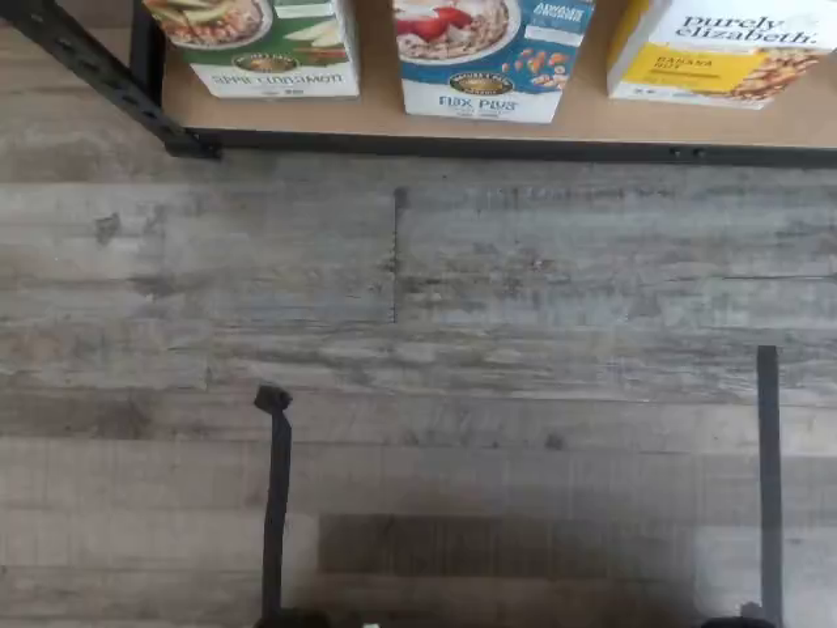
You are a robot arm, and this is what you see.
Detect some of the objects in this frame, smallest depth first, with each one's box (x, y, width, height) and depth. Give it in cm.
1. blue cereal box: [394, 0, 200, 123], 56.2 cm
2. yellow granola box: [607, 0, 230, 109], 56.4 cm
3. green oatmeal box: [144, 0, 216, 98], 57.7 cm
4. black tape strip: [757, 347, 26, 281], 73.8 cm
5. black tape strip: [254, 386, 38, 237], 75.5 cm

